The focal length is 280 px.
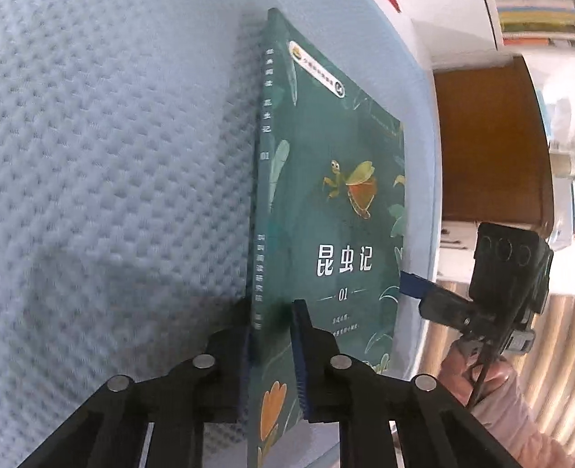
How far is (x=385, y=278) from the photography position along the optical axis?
21.0 cm

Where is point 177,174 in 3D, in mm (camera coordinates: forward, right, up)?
(92, -38, 21)

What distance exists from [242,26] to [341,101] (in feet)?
0.264

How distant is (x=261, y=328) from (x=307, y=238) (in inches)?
2.01

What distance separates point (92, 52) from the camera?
0.200ft

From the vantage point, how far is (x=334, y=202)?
0.518ft

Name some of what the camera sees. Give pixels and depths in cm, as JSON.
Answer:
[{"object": "pale blue quilted mattress", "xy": [66, 160], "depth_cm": 6.2}, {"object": "green picture book", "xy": [333, 215], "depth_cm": 15.7}, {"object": "brown wooden panel", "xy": [492, 138], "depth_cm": 44.4}]

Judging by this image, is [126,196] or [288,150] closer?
[126,196]

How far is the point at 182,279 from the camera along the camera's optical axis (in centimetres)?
9.5

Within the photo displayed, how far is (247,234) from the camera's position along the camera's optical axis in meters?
0.117

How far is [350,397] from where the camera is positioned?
0.214ft

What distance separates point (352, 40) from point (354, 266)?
0.181 metres

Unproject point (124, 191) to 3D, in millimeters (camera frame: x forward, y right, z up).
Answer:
(78, -52, 14)

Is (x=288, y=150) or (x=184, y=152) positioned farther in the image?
(x=288, y=150)

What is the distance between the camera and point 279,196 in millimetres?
122

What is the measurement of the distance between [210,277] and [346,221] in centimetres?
9.3

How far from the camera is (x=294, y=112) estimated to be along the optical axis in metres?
0.127

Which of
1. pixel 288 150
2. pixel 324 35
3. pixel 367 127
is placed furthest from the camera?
pixel 367 127
